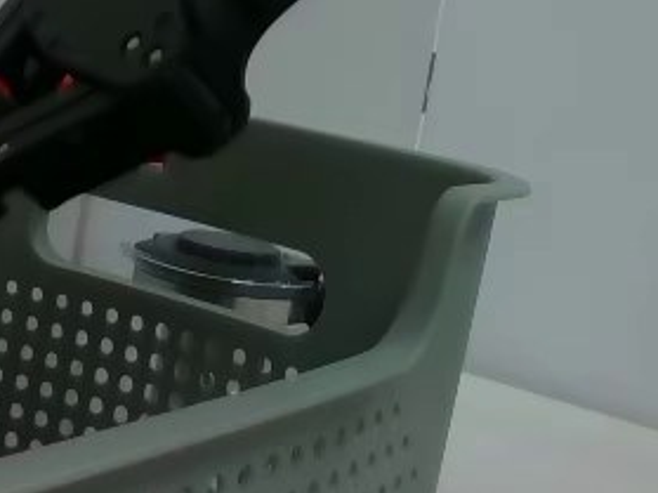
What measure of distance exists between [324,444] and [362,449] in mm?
22

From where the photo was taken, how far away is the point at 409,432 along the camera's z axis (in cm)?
35.2

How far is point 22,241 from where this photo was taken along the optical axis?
0.484 m

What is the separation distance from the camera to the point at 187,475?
0.255m

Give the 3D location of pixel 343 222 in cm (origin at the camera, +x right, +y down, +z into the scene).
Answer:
(0.4, -0.7, 42.5)

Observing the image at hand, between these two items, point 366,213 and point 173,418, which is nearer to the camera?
point 173,418

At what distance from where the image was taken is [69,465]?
0.216 meters

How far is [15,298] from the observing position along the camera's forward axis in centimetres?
48.6

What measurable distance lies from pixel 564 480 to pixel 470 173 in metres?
0.420

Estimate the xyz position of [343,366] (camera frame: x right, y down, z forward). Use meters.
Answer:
(0.003, 0.025, 0.300)

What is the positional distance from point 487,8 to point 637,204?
0.554 feet

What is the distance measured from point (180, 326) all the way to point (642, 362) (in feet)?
1.759

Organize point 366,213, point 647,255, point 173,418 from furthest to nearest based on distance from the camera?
point 647,255 > point 366,213 > point 173,418

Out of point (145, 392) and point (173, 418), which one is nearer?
point (173, 418)

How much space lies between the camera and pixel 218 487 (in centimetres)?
26.9

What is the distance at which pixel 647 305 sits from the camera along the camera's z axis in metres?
0.930

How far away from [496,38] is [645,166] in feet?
0.440

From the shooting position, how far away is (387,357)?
1.033 ft

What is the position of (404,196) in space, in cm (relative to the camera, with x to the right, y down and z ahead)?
(2.2, -1.4, 41.2)

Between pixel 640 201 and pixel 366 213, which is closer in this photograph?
pixel 366 213

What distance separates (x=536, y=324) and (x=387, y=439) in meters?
0.643

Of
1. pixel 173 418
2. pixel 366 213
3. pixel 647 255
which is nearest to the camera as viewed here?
pixel 173 418

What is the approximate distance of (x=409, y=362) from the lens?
12.37 inches
